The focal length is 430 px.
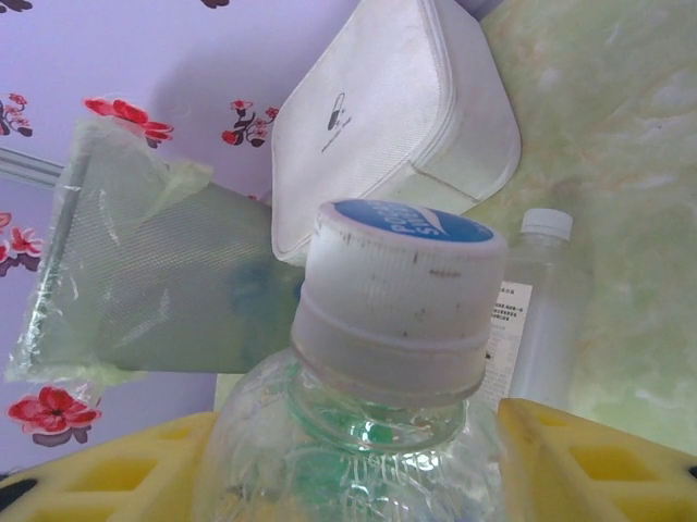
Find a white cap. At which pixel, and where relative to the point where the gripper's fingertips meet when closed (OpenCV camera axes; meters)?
(547,224), offset (0.122, -0.060, 0.175)

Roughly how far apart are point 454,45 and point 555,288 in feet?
0.680

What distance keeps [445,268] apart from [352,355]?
2.3cm

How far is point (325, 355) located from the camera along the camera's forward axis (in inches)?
3.14

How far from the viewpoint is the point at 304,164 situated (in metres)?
0.447

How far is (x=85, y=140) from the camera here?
37.2cm

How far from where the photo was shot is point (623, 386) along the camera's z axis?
0.248 metres

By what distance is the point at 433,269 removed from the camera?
7.3cm

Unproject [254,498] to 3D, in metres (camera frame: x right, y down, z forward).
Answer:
(-0.017, 0.042, 0.074)

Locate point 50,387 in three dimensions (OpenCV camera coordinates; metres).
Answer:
(-0.466, 0.195, 0.649)

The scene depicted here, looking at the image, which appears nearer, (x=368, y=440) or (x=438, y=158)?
(x=368, y=440)

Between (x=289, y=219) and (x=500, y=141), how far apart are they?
0.729ft

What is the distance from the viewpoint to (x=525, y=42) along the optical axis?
367mm

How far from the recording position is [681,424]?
22.3cm

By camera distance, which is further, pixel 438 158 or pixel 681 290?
pixel 438 158

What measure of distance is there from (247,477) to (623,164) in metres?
0.301

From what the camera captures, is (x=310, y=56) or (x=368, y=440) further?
(x=310, y=56)

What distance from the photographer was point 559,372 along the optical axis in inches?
10.04
